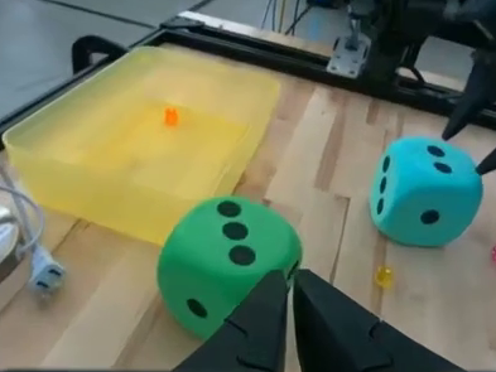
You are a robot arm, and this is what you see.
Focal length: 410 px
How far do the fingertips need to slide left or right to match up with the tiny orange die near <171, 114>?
left by 11.2 cm
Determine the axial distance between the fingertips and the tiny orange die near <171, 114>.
41.0 cm
